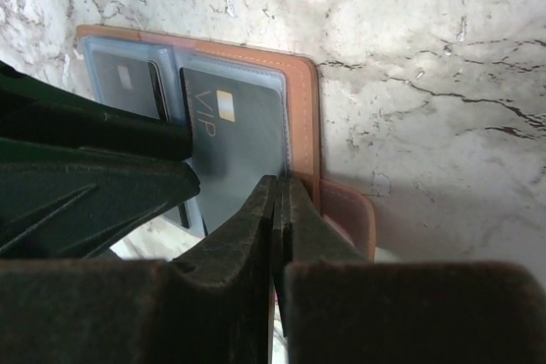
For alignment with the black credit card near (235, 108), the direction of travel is left.
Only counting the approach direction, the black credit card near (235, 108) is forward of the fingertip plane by 2.6 centimeters.
